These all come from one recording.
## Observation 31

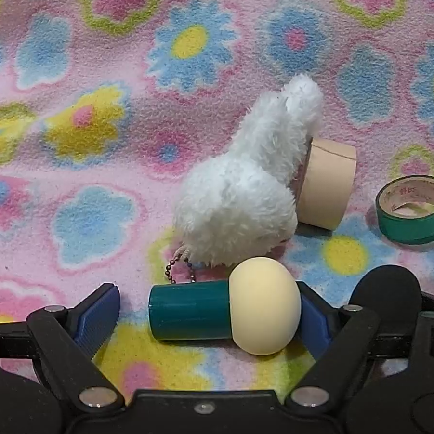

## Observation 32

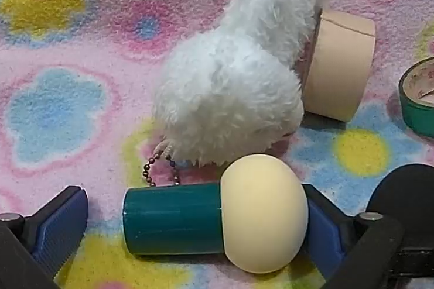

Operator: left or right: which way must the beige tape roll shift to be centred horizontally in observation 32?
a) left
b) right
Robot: a
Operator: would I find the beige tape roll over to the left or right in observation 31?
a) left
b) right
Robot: b
